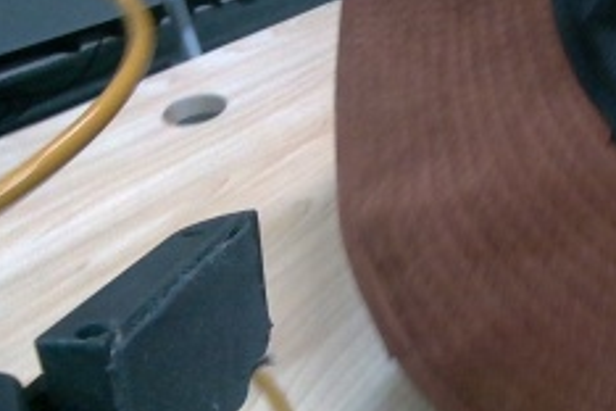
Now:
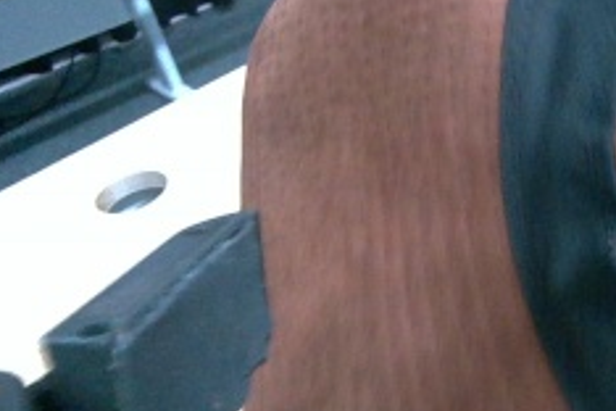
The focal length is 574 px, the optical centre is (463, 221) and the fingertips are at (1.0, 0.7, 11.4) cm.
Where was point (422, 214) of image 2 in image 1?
[487, 15]
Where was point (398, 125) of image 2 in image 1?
out of view
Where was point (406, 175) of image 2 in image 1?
out of view
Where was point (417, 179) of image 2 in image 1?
out of view
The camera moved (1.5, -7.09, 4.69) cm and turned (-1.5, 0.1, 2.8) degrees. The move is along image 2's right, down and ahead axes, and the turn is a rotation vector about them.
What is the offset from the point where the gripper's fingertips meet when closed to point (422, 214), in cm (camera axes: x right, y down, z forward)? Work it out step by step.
Same point in image 1: (487, 15)
Lens distortion: small
Without the rotation = (487, 15) rotated by (1.5, -0.1, -2.8) degrees = (476, -3)
Disparity in y = -3 - 214 = -217 px
Pixels from centre = -3 - 221 = -224 px
Depth = (focal length × move down - pixels from centre × move ahead) / disparity = (574 × (-7.09) - (-224) × 4.69) / (-217) = (-4069.66 - (-1050.56)) / (-217) = -3019.1 / (-217) = 13.9 cm
Right of the camera = (x - centre x) × depth / focal length = (422 - 463) × 13.9 / 574 = -1.0 cm
Down from the camera = (y - centre y) × depth / focal length = (214 - 221) × 13.9 / 574 = -0.2 cm
Offset = (right, down, depth) - fingertips = (-1.0, -0.2, 13.9) - (1.0, 0.7, 11.4) = (-2.0, -0.9, 2.5) cm
Would the fingertips close on that exact spot? no
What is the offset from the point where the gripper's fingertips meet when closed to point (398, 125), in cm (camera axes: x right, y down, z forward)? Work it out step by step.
Same point in image 1: out of view, so can't triangulate
Depth by eye ≈ 13.7 cm
Right of the camera = (x - centre x) × depth / focal length = (398 - 463) × 13.7 / 574 = -1.6 cm
Down from the camera = (y - centre y) × depth / focal length = (125 - 221) × 13.7 / 574 = -2.3 cm
Offset = (right, down, depth) - fingertips = (-1.6, -2.3, 13.7) - (1.0, 0.7, 11.4) = (-2.6, -3.0, 2.3) cm
Would the fingertips close on that exact spot? no
